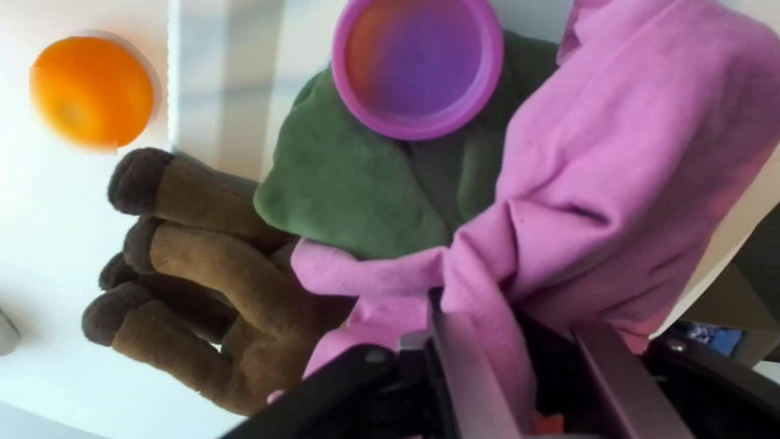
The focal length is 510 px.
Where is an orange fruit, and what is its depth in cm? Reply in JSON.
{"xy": [91, 84], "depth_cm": 33.9}
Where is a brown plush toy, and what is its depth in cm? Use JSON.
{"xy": [198, 253], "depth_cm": 22.8}
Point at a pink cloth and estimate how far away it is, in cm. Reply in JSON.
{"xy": [648, 130], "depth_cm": 11.5}
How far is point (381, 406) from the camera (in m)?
0.114
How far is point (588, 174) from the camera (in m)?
0.123
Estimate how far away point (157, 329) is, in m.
0.247
